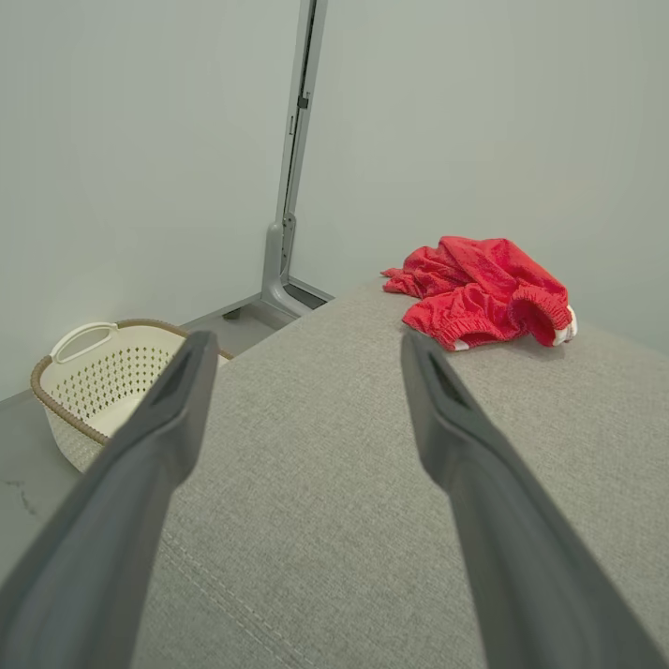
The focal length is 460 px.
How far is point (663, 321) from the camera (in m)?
0.721
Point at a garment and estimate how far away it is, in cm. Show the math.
Pixel: (494, 298)
Endpoints: (410, 295), (565, 287)
Size in pixels = √((565 - 410)² + (295 - 287)²) = 155 px
True size ≈ 15.4 cm
Distance = focal length × true size / size in pixels = 460 × 15.4 / 155 = 45.7 cm
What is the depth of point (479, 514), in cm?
6.7
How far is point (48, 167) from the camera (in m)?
0.575
